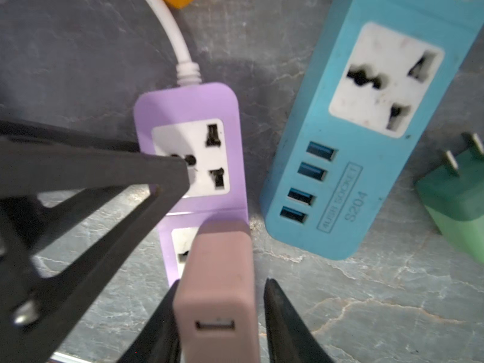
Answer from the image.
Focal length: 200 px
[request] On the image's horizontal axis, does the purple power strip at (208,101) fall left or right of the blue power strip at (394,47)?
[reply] left
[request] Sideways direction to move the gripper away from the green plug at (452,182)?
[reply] left
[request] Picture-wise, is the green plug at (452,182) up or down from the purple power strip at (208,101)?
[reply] down
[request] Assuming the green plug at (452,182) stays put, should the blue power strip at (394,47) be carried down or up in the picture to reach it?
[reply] down
